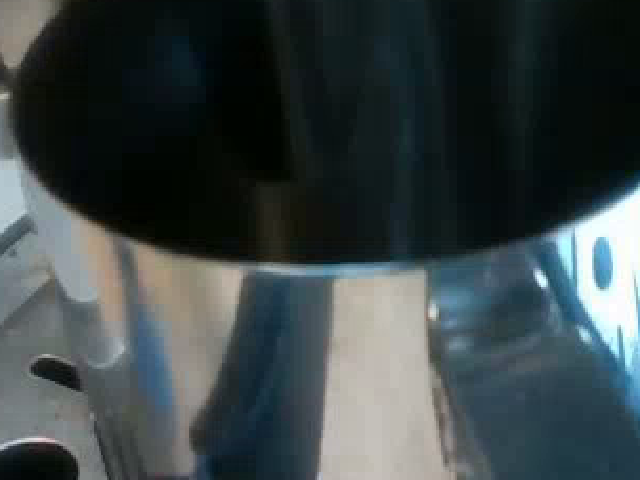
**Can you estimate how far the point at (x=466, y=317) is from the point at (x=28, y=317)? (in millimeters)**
157 mm

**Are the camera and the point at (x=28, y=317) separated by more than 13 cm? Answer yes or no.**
yes

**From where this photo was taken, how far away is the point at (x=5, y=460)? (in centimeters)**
22.1 cm

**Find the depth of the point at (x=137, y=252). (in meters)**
0.113 m

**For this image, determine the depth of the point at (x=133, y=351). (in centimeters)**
12.5 cm

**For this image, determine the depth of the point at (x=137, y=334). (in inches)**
4.8 in

